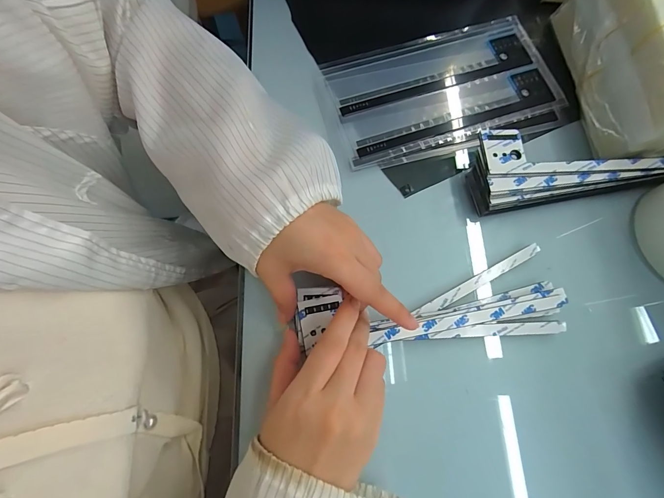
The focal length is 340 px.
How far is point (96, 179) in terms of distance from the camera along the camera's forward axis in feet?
0.880

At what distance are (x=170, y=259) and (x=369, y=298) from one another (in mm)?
202

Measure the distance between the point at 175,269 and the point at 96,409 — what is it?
130 millimetres

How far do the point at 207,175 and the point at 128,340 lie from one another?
0.468ft

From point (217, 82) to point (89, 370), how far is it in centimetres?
21.7

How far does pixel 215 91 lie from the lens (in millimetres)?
250

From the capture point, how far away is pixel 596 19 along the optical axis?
0.318m

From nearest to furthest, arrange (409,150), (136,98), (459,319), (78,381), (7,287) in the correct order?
(7,287)
(78,381)
(136,98)
(459,319)
(409,150)

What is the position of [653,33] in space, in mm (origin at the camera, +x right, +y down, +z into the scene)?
(266, -177, 269)

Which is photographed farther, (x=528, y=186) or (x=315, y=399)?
(x=528, y=186)

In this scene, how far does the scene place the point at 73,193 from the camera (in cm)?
25.8

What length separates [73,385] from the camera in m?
0.221

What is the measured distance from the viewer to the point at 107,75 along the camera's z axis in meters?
0.255

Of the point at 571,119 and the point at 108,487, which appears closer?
the point at 108,487

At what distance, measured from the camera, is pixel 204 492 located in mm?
327

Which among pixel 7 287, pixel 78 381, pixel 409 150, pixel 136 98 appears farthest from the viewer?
pixel 409 150

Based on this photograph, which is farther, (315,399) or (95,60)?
(95,60)

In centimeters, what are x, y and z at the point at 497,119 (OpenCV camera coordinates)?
(17.0, -13.2, 34.1)

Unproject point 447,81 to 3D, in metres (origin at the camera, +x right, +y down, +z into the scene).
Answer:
(0.123, -0.178, 0.354)

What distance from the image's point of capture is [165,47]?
0.258 meters

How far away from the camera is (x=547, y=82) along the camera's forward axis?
35.5cm

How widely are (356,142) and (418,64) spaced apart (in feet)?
0.393

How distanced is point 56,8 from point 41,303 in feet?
0.623
